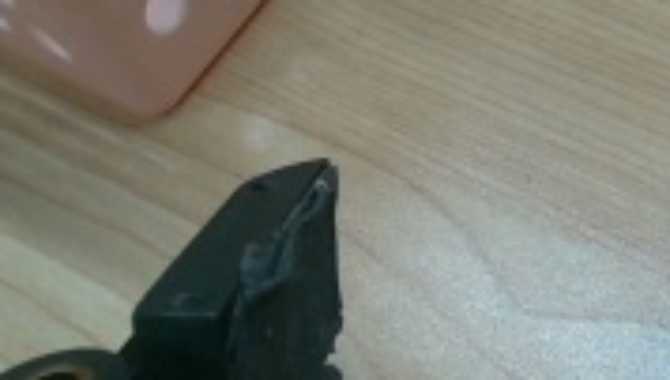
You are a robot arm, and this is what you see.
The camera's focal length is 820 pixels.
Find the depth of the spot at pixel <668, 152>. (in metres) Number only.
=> 0.137
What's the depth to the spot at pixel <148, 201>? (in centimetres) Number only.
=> 16.0
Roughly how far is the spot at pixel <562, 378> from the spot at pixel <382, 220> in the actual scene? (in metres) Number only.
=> 0.042
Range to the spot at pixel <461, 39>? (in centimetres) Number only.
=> 15.8
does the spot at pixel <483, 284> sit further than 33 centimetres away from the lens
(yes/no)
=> no
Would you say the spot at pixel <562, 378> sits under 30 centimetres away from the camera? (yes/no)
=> yes
